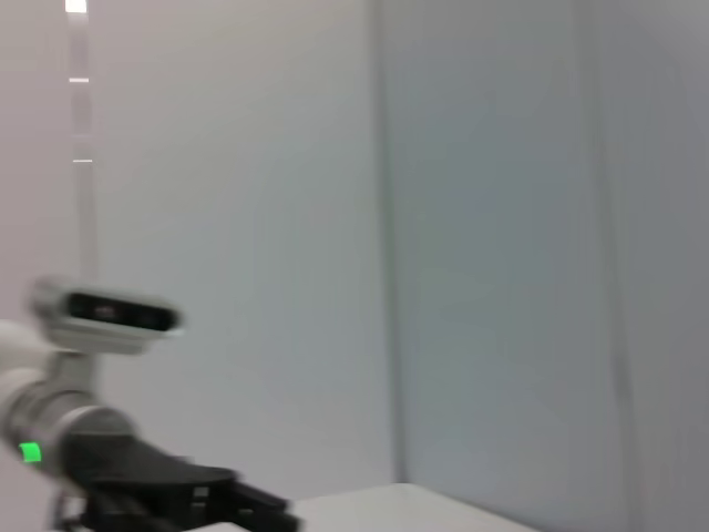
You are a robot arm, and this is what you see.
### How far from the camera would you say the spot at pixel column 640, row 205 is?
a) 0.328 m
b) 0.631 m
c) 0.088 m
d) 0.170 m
b)

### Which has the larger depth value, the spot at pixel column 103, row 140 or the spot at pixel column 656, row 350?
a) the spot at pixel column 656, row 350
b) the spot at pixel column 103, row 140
b)

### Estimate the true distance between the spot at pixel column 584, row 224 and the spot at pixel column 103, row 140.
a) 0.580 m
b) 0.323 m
a)

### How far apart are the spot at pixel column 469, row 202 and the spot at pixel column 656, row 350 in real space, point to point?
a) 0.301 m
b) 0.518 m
a)

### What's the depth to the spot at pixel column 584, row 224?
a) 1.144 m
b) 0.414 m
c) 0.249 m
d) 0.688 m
d)

